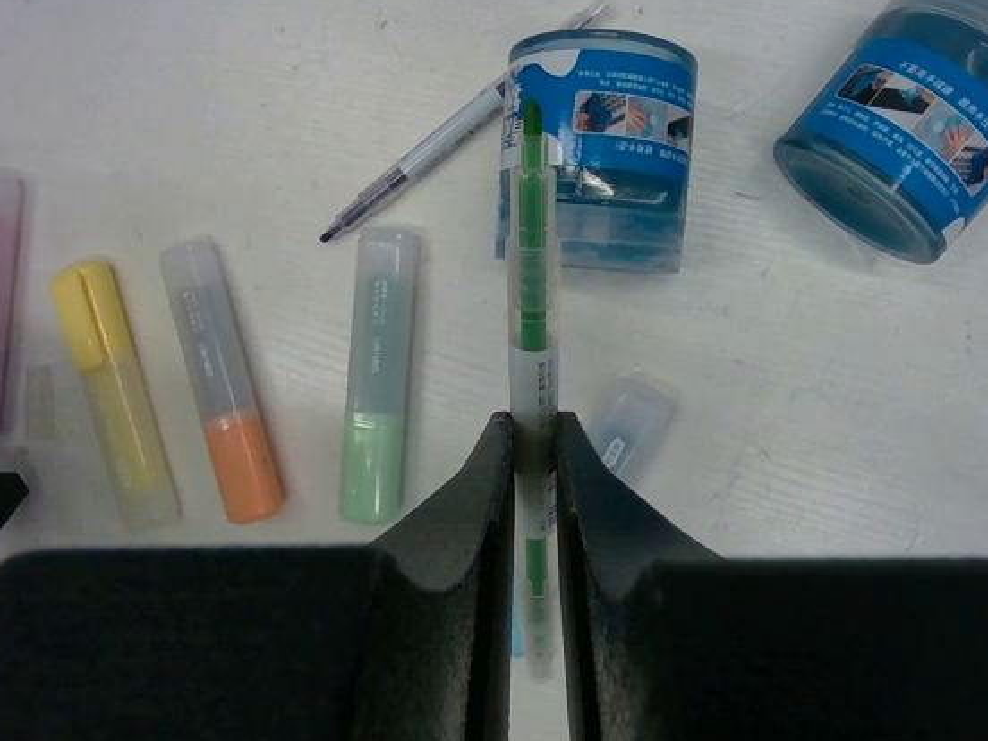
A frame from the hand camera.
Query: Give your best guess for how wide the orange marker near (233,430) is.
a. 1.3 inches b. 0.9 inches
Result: b
